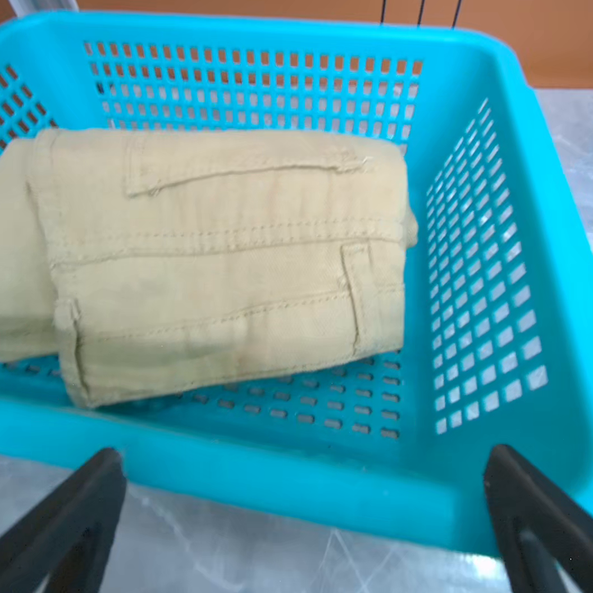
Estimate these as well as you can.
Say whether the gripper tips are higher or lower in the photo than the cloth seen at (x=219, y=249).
Lower.
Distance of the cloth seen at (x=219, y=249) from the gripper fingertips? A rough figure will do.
Approx. 12 centimeters.
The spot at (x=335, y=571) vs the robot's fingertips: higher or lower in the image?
Lower.
